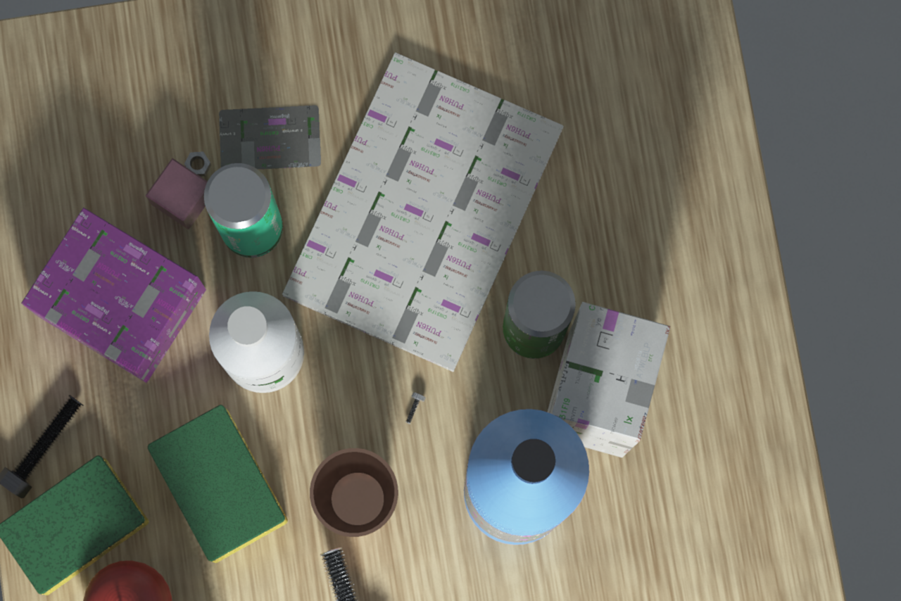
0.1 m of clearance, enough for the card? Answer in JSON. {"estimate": true}
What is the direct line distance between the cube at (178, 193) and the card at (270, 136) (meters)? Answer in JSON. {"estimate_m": 0.10}
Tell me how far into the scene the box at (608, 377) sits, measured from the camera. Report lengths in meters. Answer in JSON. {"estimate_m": 1.55}
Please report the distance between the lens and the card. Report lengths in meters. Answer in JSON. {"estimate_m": 1.74}
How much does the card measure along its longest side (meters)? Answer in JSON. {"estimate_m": 0.09}
